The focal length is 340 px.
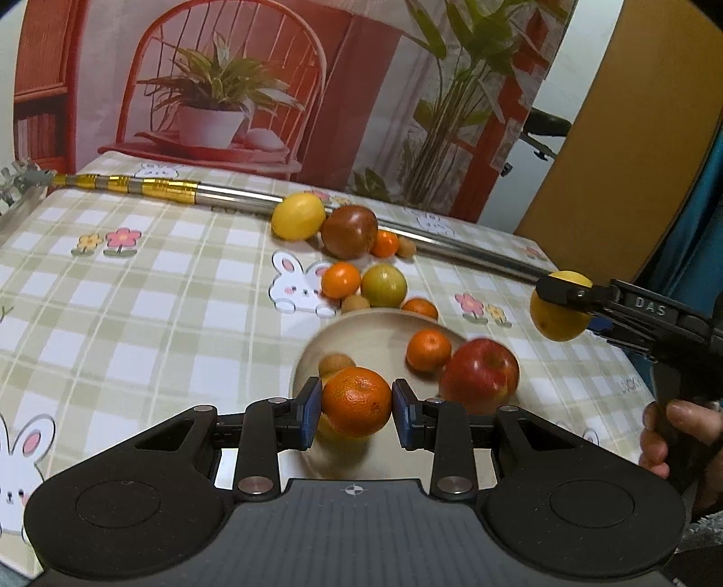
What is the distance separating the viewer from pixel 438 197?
31.66 inches

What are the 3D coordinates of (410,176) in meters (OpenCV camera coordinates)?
(0.136, -0.308, 0.755)

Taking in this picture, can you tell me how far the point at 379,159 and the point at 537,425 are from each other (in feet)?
2.393

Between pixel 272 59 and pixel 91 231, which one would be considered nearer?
pixel 91 231

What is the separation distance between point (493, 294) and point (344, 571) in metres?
0.445

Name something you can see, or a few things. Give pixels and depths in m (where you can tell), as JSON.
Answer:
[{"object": "yellow citrus", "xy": [558, 316], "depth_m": 0.220}, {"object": "table", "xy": [136, 306], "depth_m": 0.236}, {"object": "small brown fruit", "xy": [336, 363]}, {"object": "dark apple", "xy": [348, 231], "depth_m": 0.350}, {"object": "pale bowl", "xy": [362, 328], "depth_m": 0.281}, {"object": "orange", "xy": [357, 402], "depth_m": 0.132}]

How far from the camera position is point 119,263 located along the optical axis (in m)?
0.263

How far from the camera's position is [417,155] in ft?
2.360

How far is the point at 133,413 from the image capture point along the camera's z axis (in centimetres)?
17.6

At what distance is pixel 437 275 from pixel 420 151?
0.430 meters

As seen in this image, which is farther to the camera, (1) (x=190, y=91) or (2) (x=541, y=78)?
(2) (x=541, y=78)

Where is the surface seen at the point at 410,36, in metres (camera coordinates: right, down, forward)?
(0.115, -0.545, 0.514)

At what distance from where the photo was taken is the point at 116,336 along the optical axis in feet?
0.687

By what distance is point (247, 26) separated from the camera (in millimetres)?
442

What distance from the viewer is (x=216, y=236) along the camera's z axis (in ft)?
1.116

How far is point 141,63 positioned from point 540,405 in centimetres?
84.6

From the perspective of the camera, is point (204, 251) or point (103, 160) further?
point (103, 160)

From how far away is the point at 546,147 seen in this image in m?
0.860
